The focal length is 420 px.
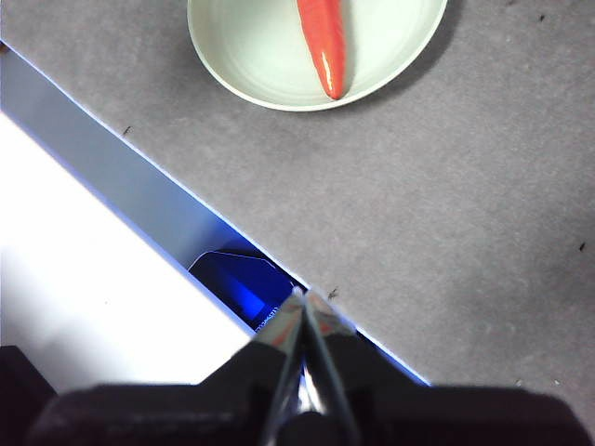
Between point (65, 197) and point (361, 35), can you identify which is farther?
point (65, 197)

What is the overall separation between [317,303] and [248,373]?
0.136 feet

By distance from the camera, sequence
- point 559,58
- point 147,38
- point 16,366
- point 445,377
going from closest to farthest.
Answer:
point 445,377
point 559,58
point 16,366
point 147,38

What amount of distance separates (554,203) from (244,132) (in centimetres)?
22.7

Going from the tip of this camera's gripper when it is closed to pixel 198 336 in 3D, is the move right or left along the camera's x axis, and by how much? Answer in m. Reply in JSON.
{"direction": "left", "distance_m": 0.077}

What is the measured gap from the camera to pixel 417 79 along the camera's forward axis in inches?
12.28

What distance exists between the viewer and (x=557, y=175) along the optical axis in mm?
279

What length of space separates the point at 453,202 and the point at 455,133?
0.050m

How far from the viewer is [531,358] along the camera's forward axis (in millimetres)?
262

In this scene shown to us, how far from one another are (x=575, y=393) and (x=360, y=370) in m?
0.240

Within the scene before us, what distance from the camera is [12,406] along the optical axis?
1.014 ft

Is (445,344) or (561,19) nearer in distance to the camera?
(445,344)

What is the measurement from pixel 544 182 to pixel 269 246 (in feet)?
0.633

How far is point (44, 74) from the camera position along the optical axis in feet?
1.253

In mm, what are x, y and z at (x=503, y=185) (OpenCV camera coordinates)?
(134, -25, 284)

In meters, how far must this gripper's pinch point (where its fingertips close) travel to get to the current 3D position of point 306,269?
0.167

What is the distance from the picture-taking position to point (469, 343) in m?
0.271

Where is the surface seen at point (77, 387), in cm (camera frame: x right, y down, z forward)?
(-17.1, 12.5, 31.7)

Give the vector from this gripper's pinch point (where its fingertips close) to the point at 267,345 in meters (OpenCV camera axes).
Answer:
(-0.008, 0.002, -0.040)

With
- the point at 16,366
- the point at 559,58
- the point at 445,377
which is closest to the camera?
the point at 445,377

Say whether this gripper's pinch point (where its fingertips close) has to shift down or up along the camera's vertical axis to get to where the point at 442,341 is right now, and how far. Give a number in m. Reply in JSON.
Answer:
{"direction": "down", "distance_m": 0.052}

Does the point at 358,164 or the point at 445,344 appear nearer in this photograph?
the point at 445,344

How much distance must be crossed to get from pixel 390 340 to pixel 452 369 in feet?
0.138

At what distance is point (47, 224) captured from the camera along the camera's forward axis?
34.8 centimetres

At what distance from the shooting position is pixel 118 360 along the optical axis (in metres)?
0.314

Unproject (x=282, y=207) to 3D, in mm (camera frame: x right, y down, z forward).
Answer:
(-17, -11, 314)

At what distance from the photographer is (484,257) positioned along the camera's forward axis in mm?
278
